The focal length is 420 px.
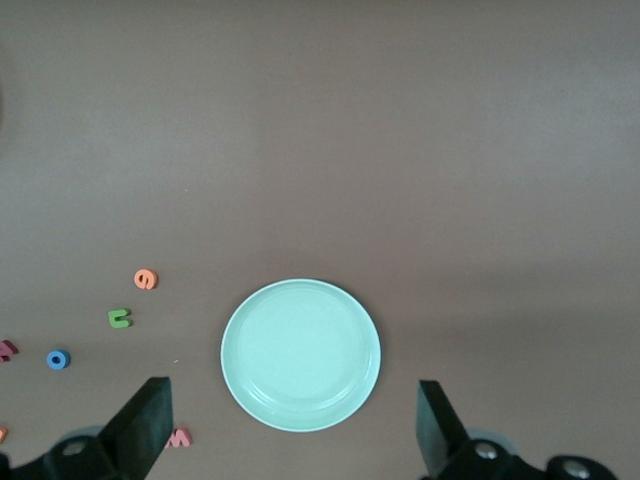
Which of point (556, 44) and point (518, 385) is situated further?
point (518, 385)

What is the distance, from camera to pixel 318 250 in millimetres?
528

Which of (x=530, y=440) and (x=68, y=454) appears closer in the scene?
(x=68, y=454)

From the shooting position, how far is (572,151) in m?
0.508

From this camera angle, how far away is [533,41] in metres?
0.494

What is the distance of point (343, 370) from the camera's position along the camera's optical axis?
0.536 metres

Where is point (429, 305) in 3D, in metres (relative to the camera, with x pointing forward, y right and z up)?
(0.533, 0.140, -0.084)

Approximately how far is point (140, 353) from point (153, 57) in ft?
1.227

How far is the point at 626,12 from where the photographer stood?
0.489m

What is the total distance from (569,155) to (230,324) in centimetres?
46.7

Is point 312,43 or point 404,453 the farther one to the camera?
point 404,453

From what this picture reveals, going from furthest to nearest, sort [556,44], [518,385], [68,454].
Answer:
[518,385] > [556,44] > [68,454]

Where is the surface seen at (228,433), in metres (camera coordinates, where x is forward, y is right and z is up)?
(0.558, -0.122, -0.258)

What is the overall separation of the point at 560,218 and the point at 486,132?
0.145m

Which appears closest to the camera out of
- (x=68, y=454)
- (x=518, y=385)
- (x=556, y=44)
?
(x=68, y=454)

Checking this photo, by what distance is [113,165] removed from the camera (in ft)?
1.708

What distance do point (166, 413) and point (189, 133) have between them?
0.429 m

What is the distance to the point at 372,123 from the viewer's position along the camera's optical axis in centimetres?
50.9

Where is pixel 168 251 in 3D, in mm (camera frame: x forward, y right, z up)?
(532, -192, -15)

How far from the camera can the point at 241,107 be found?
510mm

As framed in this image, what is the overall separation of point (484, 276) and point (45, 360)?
58.2 cm

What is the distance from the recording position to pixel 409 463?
21.95 inches

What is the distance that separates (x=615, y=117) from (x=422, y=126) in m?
0.238
